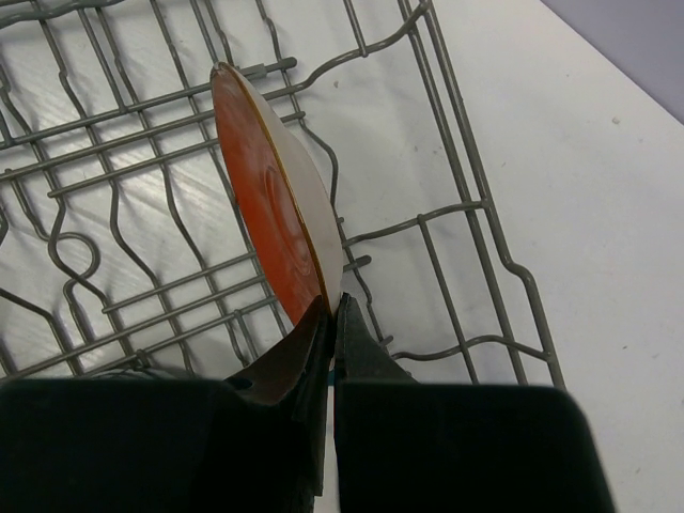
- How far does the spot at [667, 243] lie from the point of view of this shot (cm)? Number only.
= 35.7
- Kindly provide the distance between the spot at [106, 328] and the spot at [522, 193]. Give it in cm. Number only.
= 29.4
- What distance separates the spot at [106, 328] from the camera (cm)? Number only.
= 24.1
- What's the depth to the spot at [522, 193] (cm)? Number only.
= 31.5
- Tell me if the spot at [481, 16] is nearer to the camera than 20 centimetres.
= nope
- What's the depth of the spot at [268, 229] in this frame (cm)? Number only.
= 19.1
